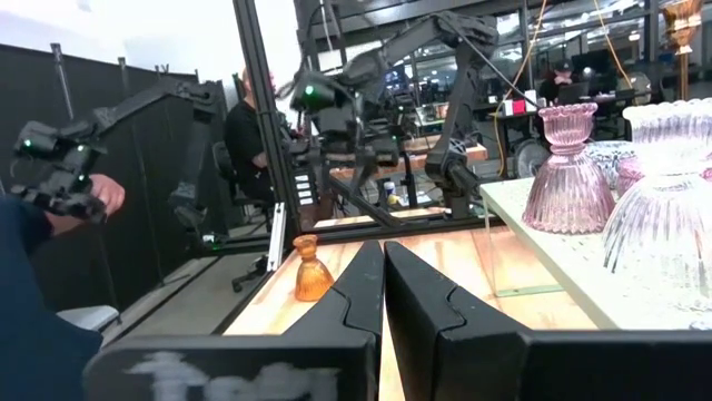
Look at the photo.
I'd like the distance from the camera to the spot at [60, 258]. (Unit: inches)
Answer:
About 80 inches
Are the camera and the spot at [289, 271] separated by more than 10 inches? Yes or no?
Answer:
Yes
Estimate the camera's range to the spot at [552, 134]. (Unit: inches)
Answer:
About 11 inches
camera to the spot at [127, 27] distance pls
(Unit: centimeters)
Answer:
About 319 centimeters
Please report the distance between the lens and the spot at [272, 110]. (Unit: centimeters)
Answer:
About 74 centimeters
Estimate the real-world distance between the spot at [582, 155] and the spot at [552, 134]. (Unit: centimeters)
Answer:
About 3 centimeters
